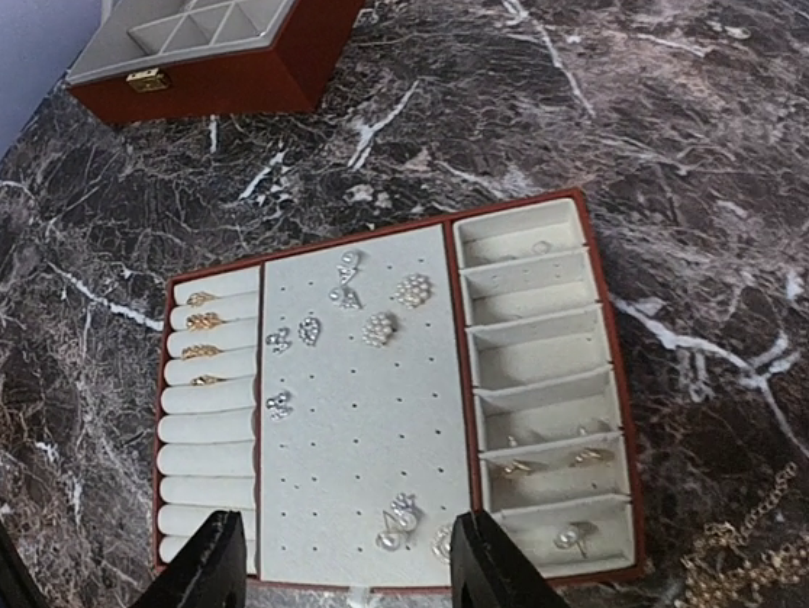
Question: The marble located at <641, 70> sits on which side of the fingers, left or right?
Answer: Right.

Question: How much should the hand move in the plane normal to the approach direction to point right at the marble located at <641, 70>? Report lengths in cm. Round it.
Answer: Right by 16 cm, up by 10 cm.

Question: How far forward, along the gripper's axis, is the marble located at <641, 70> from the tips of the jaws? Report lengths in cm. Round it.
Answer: 19 cm.

